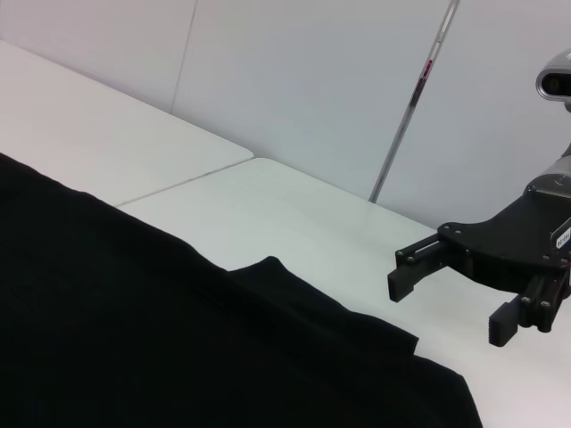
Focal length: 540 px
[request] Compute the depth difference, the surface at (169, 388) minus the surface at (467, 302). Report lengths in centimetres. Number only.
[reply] -27.1
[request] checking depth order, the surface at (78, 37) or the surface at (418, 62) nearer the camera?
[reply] surface at (418, 62)
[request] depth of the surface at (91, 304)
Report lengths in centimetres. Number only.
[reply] 40.7
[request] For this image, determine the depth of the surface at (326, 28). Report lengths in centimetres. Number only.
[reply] 81.5
